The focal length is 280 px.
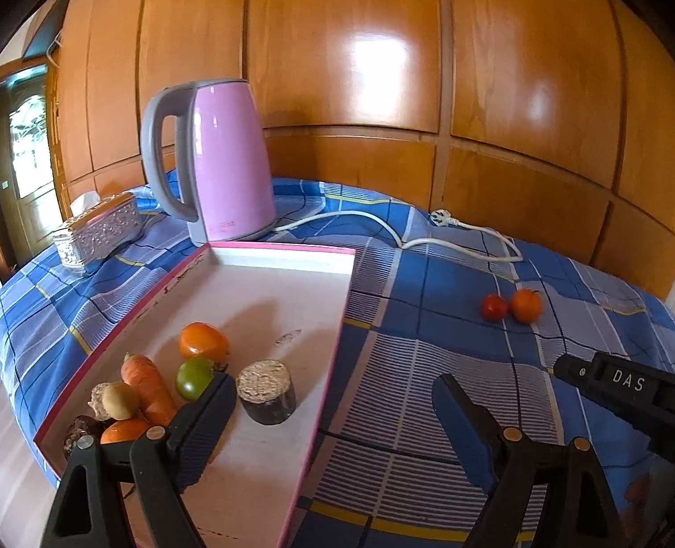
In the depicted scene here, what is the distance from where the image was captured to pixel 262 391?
0.141 meters

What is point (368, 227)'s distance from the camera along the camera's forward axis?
16.79 inches

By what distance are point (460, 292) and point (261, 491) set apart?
27.1 centimetres

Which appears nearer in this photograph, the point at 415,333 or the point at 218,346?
the point at 218,346

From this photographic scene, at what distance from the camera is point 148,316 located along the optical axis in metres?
0.217

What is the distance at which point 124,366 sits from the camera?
146 mm

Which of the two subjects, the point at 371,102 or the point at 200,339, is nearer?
the point at 200,339

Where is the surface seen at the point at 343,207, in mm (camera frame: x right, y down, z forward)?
(11, -123, 497)

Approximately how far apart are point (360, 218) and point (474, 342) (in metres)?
0.292

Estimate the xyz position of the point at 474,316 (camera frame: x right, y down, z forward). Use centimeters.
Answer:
(14.1, 4.1, 25.5)

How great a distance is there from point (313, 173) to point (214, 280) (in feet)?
1.033

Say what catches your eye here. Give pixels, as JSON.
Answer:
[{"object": "tray", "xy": [328, 357]}]

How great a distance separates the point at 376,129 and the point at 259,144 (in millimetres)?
220

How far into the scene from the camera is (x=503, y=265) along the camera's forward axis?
0.346 meters

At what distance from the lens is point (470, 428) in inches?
2.68

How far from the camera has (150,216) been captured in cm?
50.1

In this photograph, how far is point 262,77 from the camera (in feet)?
1.423

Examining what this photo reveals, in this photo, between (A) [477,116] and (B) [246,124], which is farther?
(A) [477,116]
